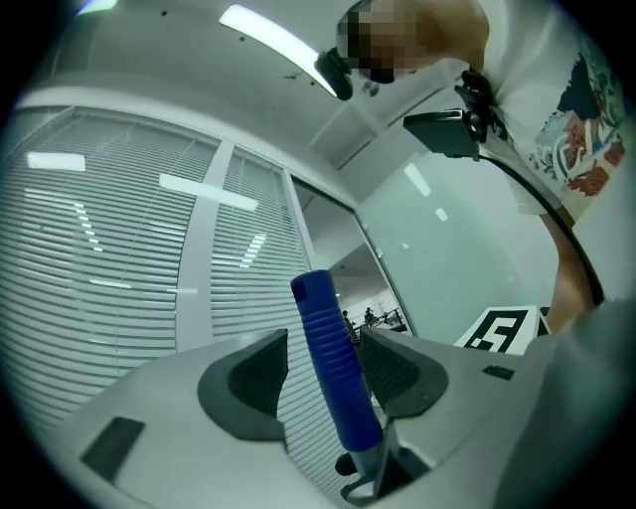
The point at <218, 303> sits 14 in from the camera.
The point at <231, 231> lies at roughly 20 in from the camera.
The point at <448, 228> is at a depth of 40 in.
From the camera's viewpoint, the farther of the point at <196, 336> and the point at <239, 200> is the point at <239, 200>.
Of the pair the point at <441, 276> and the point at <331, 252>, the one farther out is the point at <331, 252>.
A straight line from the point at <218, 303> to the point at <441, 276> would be 56 in long.
